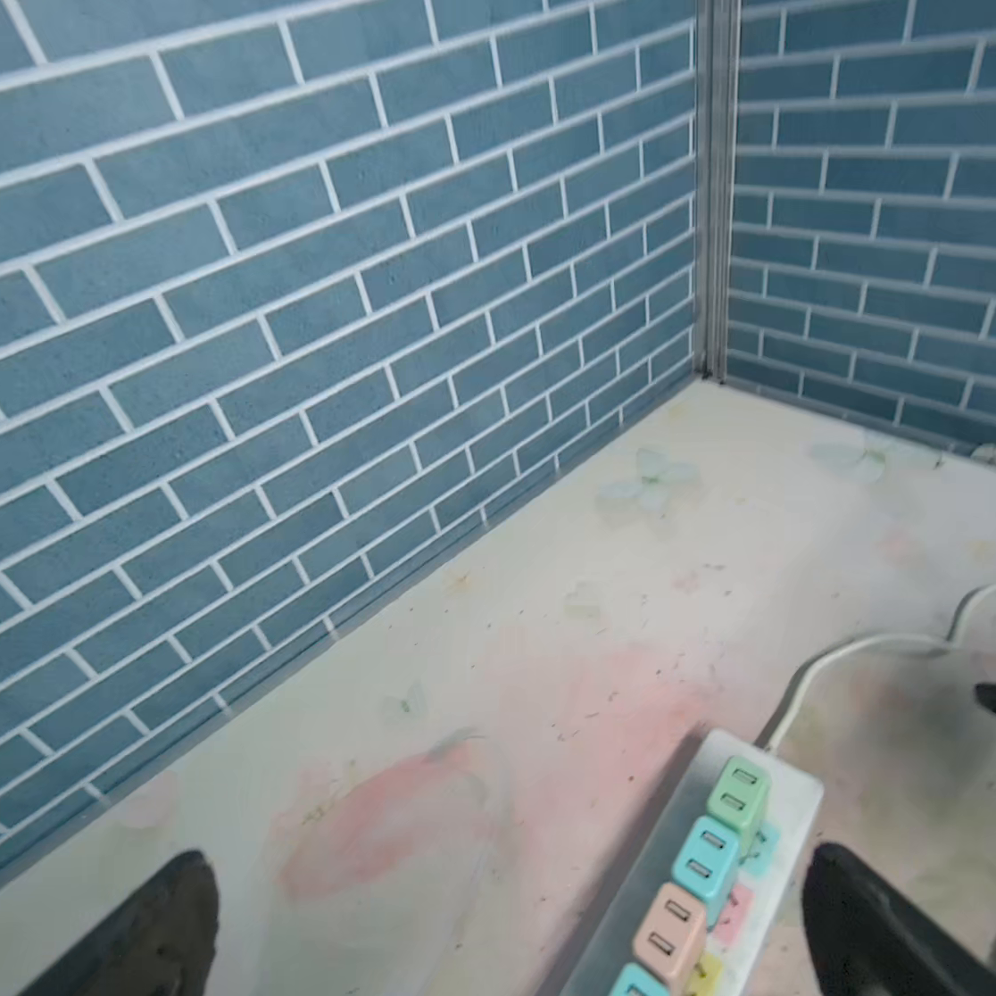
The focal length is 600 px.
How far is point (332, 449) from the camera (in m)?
0.58
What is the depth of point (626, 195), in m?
0.70
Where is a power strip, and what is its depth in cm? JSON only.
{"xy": [715, 976], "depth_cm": 33.5}
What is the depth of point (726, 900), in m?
0.36
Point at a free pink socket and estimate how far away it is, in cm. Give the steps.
Pixel: (673, 928)
Endpoints: (642, 923), (701, 952)
Apparent span = √((701 − 642)² + (952 − 923)²) = 66 px
Real span ≈ 3.3 cm
Distance from the camera = focal length × real span ÷ apparent span = 600 × 3.3 ÷ 66 = 30.0 cm
